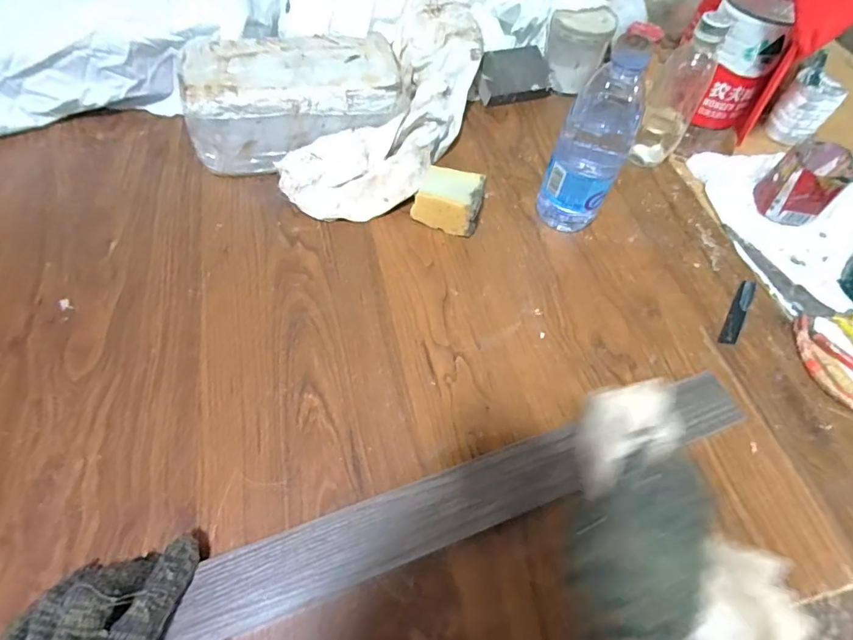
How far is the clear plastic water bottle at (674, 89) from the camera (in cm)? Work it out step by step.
Opposite edges: (717, 11), (640, 166)
Physical span ≈ 20.3 cm
Span in the image = √((717 - 640)² + (166 - 11)²) = 173 px
Focal length ≈ 460 px
Depth = focal length · physical span / span in the image = 460 · 20.3 / 173 = 54.0 cm
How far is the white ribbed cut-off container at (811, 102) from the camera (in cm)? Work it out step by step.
Opposite edges: (831, 75), (777, 142)
Physical span ≈ 11.6 cm
Span in the image = √((831 - 777)² + (142 - 75)²) = 86 px
Depth = focal length · physical span / span in the image = 460 · 11.6 / 86 = 62.0 cm
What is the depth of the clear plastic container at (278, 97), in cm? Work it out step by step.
Opposite edges: (182, 108), (408, 101)
Physical span ≈ 26.4 cm
Span in the image = √((408 - 182)² + (108 - 101)²) = 226 px
Depth = focal length · physical span / span in the image = 460 · 26.4 / 226 = 53.7 cm
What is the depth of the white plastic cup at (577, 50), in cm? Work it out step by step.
Opposite edges: (576, 9), (576, 94)
Physical span ≈ 12.0 cm
Span in the image = 94 - 9 = 85 px
Depth = focal length · physical span / span in the image = 460 · 12.0 / 85 = 64.9 cm
